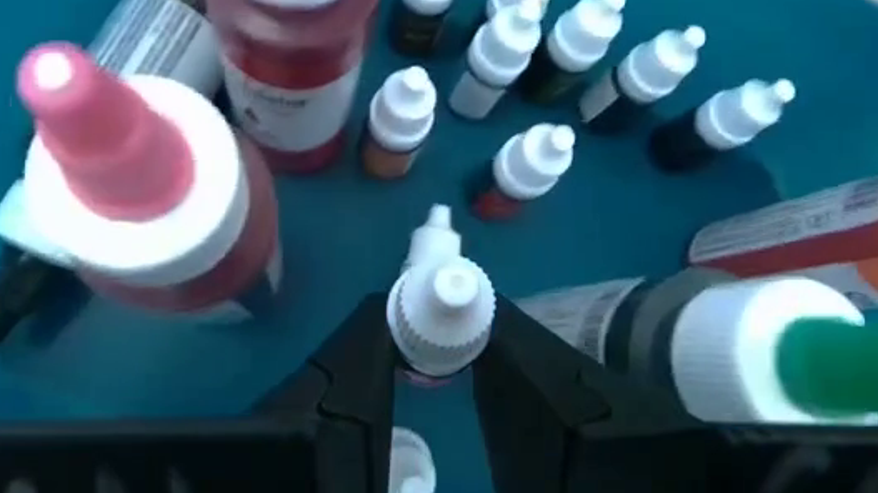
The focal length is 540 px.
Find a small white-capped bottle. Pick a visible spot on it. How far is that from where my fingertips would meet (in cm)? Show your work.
Where the fingertips would meet: pixel (438, 320), depth ≈ 11.0 cm
Small white-capped bottle: pixel (660, 60), depth ≈ 16.0 cm
Ahead = object depth - fingertip depth = 16.0 - 11.0 = 5.0 cm
Right of the fingertips ≈ 7.1 cm
Down from the fingertips ≈ -6.8 cm
Distance = √(ahead² + right² + down²) = √(5.0² + 7.1² + (-6.8)²) = 11.0 cm
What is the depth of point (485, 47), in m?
0.154
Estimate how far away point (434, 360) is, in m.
0.086
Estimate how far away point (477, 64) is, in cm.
15.9
